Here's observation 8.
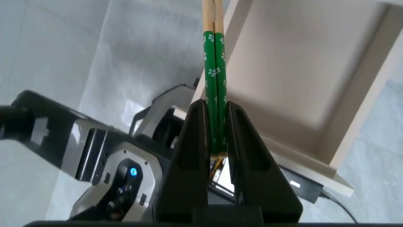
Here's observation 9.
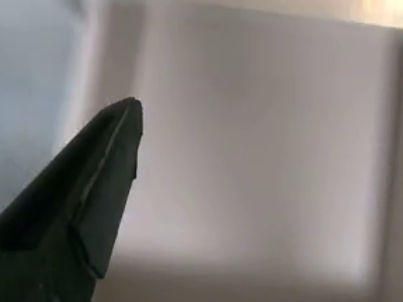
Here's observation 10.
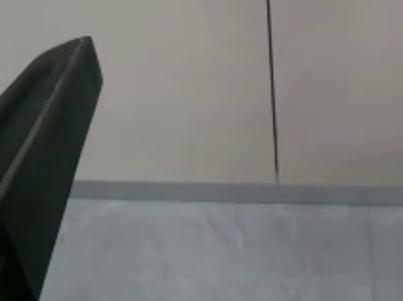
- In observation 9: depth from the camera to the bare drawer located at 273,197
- 0.567 m.
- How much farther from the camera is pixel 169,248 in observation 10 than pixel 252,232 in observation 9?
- 0.265 m.
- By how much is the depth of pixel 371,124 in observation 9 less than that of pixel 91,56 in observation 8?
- 0.620 m.
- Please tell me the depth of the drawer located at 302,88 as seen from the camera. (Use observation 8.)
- 0.588 m.
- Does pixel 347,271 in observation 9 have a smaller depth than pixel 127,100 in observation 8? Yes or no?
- Yes.
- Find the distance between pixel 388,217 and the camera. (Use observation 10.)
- 0.815 m.
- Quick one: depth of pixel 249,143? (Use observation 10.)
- 0.705 m.
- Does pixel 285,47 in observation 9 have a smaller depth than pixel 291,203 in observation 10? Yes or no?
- Yes.
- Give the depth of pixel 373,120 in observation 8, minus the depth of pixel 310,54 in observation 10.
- 0.233 m.
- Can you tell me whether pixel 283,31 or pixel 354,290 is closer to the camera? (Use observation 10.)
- Pixel 283,31.
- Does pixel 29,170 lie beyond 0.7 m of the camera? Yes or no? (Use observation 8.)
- Yes.
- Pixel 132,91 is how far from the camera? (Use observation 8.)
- 1.179 m.
